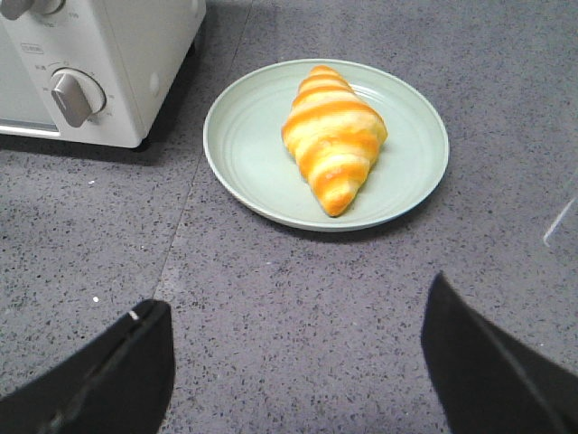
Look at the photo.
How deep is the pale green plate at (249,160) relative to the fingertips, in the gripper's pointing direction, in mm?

257

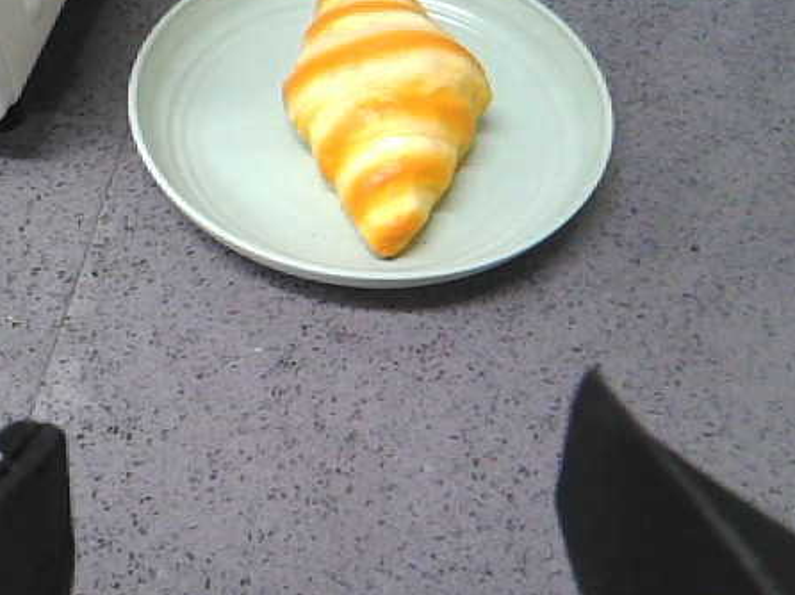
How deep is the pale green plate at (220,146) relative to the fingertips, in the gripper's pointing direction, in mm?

257

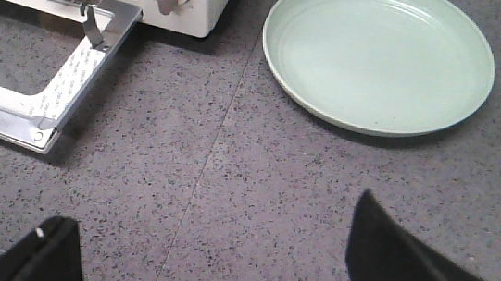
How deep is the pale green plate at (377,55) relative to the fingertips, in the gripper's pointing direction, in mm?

312

